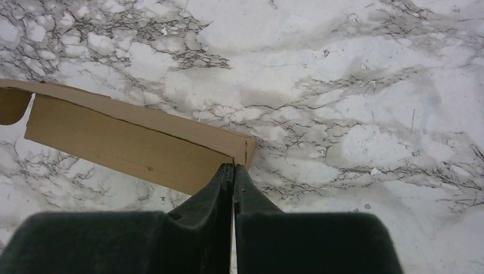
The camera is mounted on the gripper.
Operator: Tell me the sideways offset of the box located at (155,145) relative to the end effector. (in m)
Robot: Left by 0.061 m.
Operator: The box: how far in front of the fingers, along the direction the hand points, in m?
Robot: About 0.034 m.
